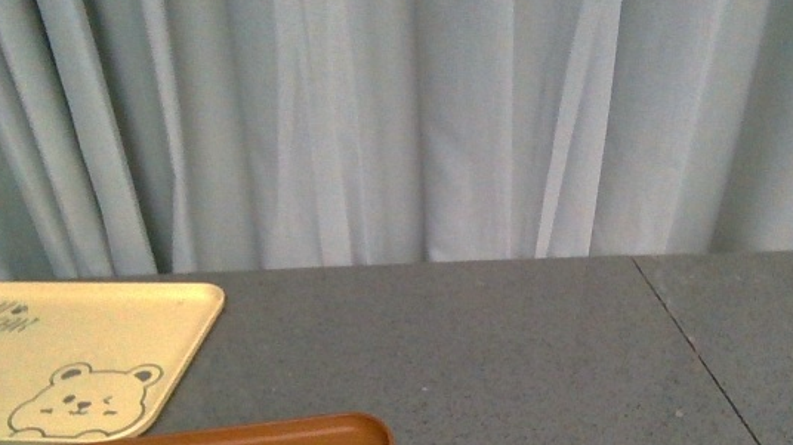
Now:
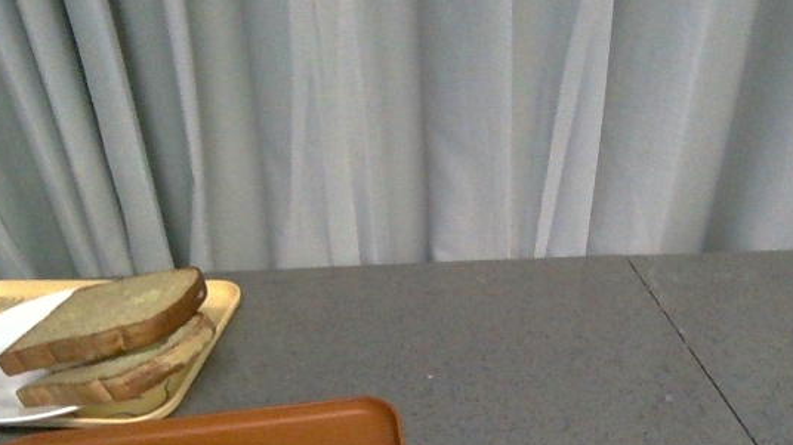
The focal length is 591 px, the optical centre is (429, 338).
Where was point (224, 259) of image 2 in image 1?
[208, 257]
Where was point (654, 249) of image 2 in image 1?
[661, 249]
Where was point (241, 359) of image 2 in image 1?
[224, 370]
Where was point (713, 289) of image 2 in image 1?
[723, 292]
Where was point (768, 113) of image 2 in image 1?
[783, 106]
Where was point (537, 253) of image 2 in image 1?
[539, 253]
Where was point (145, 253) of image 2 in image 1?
[125, 251]
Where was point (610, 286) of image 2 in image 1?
[615, 289]
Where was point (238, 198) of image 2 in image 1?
[223, 196]
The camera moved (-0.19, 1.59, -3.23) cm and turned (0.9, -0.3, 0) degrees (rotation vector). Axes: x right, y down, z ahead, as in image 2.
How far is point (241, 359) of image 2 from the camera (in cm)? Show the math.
Match in image 1: (224, 370)
Lens distortion: small
Corrected for the turn = (224, 370) rotated by (-0.9, 0.3, 0) degrees = (227, 379)
Parallax in y = 379 - 359 = 20 px
Pixels from centre = 379 - 338 = 41 px
Depth = (focal length * move down - pixels from centre * move ahead) / parallax = (591 * 1.59 - 41 * (-3.23)) / 20 = (939.69 - (-132.43)) / 20 = 1072.12 / 20 = 53.6 cm
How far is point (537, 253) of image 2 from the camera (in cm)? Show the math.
Match in image 1: (539, 253)
Lens distortion: small
Corrected for the turn = (539, 253) rotated by (-0.9, 0.3, 0) degrees = (542, 262)
Parallax in y = 262 - 253 = 9 px, too small to triangulate
Estimated depth ≈ 69.2 cm
